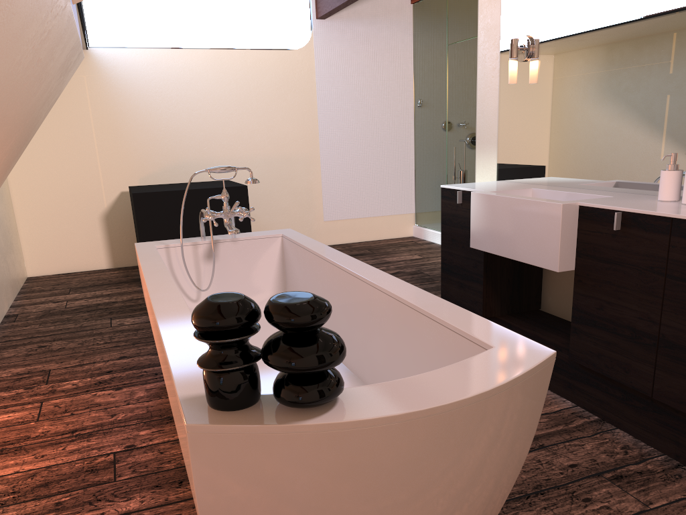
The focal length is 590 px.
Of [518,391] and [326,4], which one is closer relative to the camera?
[518,391]

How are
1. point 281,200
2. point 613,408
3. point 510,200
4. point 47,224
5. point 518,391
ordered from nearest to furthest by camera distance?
point 518,391, point 613,408, point 510,200, point 47,224, point 281,200

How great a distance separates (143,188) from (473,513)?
4224mm

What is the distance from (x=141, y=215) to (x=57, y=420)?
2.25 m

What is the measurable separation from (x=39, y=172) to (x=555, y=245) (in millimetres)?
4553

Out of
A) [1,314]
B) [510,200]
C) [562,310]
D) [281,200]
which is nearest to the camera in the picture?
[510,200]

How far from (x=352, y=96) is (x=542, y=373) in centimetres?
518

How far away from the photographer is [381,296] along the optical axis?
6.28ft

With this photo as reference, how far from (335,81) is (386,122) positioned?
68 cm

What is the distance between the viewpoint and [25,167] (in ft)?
16.7

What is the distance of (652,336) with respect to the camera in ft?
6.67

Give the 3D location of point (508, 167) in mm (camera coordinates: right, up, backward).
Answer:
(898, 616, -3214)

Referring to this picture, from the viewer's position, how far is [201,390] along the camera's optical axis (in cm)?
118

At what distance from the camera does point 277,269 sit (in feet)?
9.95

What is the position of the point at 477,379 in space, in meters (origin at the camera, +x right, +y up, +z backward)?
(0.27, -0.19, -1.18)

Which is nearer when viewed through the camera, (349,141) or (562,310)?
(562,310)

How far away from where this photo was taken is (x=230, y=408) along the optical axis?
3.53ft

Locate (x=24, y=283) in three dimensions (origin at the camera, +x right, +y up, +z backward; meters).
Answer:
(-2.73, -0.02, -5.08)

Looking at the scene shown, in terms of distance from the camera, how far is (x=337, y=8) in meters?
5.29

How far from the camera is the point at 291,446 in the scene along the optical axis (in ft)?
3.44

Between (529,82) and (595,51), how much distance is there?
0.44m

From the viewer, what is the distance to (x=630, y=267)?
2072 millimetres

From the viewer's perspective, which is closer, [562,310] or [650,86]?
[650,86]
